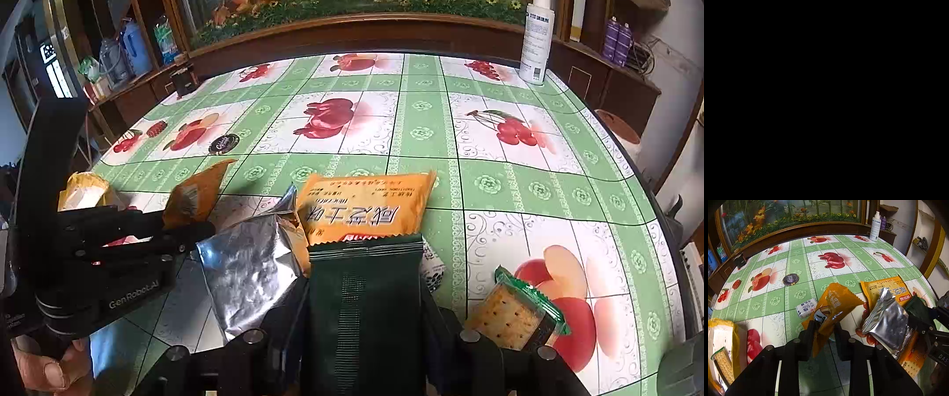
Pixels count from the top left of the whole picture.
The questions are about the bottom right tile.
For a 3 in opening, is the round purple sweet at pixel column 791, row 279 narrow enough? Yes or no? Yes.
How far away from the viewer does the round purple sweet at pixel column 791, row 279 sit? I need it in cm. 19.2 cm.
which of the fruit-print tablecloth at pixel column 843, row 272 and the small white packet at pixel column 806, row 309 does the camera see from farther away The fruit-print tablecloth.
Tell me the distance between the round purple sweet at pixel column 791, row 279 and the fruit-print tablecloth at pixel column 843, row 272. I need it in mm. 118 mm.
